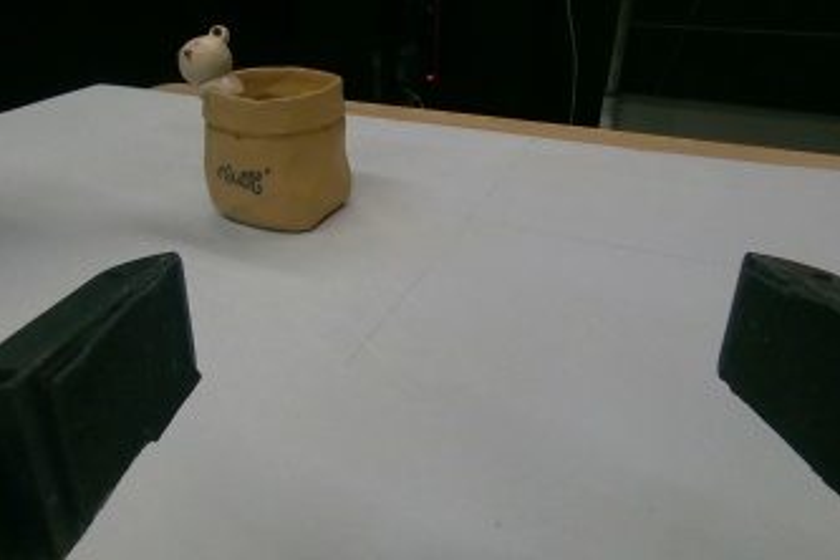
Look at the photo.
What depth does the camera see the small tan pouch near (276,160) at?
Roughly 287 millimeters.

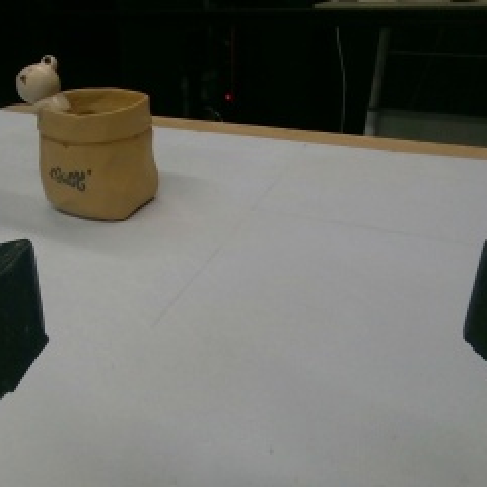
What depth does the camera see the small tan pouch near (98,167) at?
Roughly 288 millimeters.

